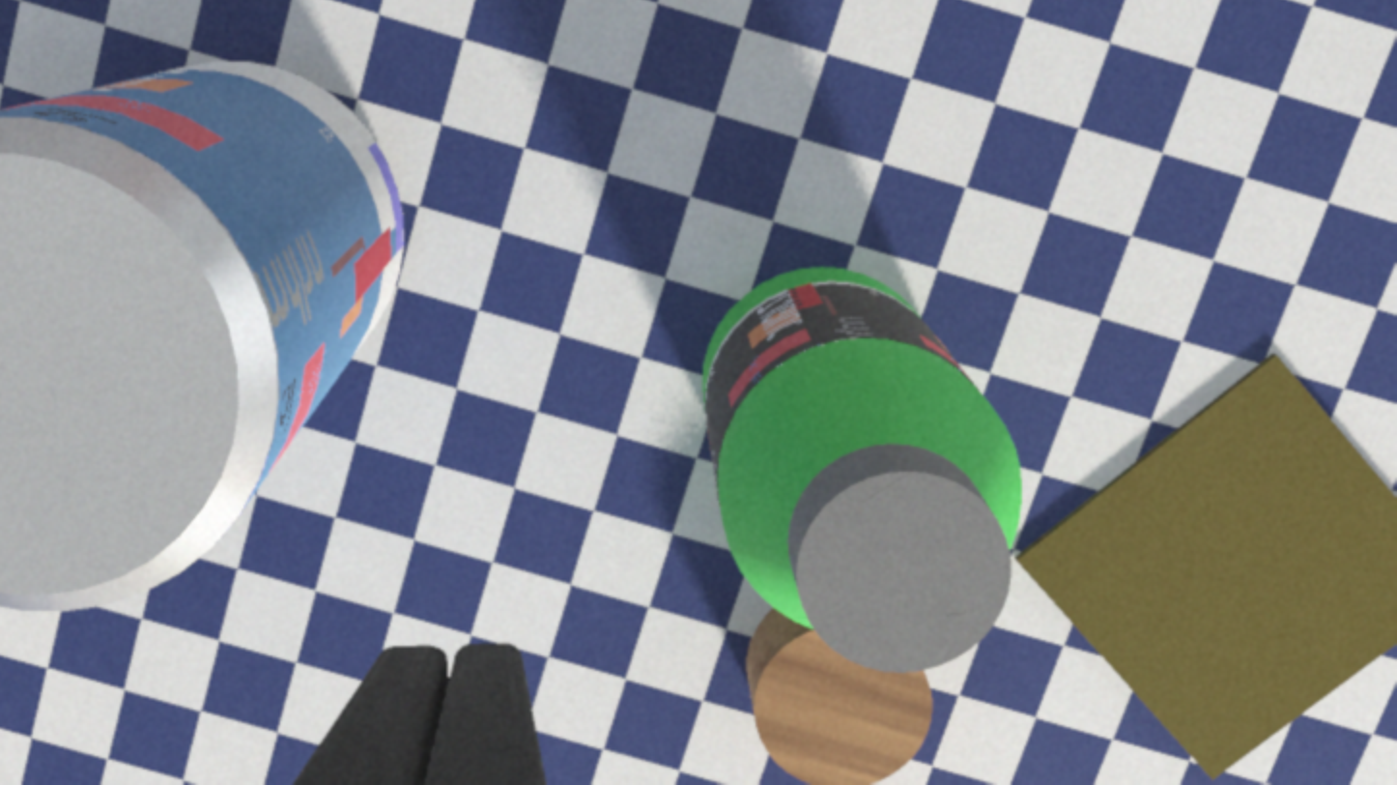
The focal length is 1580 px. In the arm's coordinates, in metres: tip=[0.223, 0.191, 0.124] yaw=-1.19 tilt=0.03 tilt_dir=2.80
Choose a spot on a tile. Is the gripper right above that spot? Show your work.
Tile: pixel (1233, 567)
Going straight down, the gripper lands at: (556, 269)
Error right in the image: about 0.137 m
Error up in the image: about -0.067 m
Image right, in the arm's axes = (cos(yaw), sin(yaw)) = (cos(-1.19), sin(-1.19)) = (0.372, -0.928)
Image up, in the arm's axes = (-sin(yaw), cos(yaw)) = (0.928, 0.372)
Move = error right * image right + error up * image up = 0.137 * (0.372, -0.928) + (-0.067) * (0.928, 0.372) = (-0.011, -0.152) m
Target = tip + move = (0.223, 0.191) + (-0.011, -0.152) = (0.212, 0.039) m
Length of the move = sqrt((-0.011)^2 + (-0.152)^2) = 0.152 m
Lined up (within 0.02 m)? 0.152 >= 0.02, so no
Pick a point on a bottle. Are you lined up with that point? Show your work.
Bottle: pixel (860, 470)
Going straight down, the gripper lands at: (556, 269)
Error right in the image: about 0.048 m
Error up in the image: about -0.012 m
Image right, in the arm's axes = (cos(yaw), sin(yaw)) = (cos(-1.19), sin(-1.19)) = (0.372, -0.928)
Image up, in the arm's axes = (-sin(yaw), cos(yaw)) = (0.928, 0.372)
Move = error right * image right + error up * image up = 0.048 * (0.372, -0.928) + (-0.012) * (0.928, 0.372) = (0.007, -0.049) m
Target = tip + move = (0.223, 0.191) + (0.007, -0.049) = (0.230, 0.142) m
Length of the move = sqrt(0.007^2 + (-0.049)^2) = 0.049 m
Lined up (within 0.02 m)? 0.049 >= 0.02, so no
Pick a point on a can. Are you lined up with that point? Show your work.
Can: pixel (82, 325)
Going straight down, the gripper lands at: (556, 269)
Error right in the image: about -0.052 m
Error up in the image: about 0.018 m, ignoring height (the point only appears below the landing spot because of the viewpoint)
Image right, in the arm's axes = (cos(yaw), sin(yaw)) = (cos(-1.19), sin(-1.19)) = (0.372, -0.928)
Image up, in the arm's axes = (-sin(yaw), cos(yaw)) = (0.928, 0.372)
Move = error right * image right + error up * image up = -0.052 * (0.372, -0.928) + 0.018 * (0.928, 0.372) = (-0.003, 0.055) m
Target = tip + move = (0.223, 0.191) + (-0.003, 0.055) = (0.220, 0.246) m
Length of the move = sqrt((-0.003)^2 + 0.055^2) = 0.055 m
Lined up (within 0.02 m)? 0.055 >= 0.02, so no
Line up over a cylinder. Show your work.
Cylinder: pixel (831, 708)
Going straight down, the gripper lands at: (556, 269)
Error right in the image: about 0.053 m
Error up in the image: about -0.087 m
Image right, in the arm's axes = (cos(yaw), sin(yaw)) = (cos(-1.19), sin(-1.19)) = (0.372, -0.928)
Image up, in the arm's axes = (-sin(yaw), cos(yaw)) = (0.928, 0.372)
Move = error right * image right + error up * image up = 0.053 * (0.372, -0.928) + (-0.087) * (0.928, 0.372) = (-0.061, -0.082) m
Target = tip + move = (0.223, 0.191) + (-0.061, -0.082) = (0.162, 0.109) m
Length of the move = sqrt((-0.061)^2 + (-0.082)^2) = 0.102 m
Lined up before moving (within 0.02 m)? 0.102 >= 0.02, so no
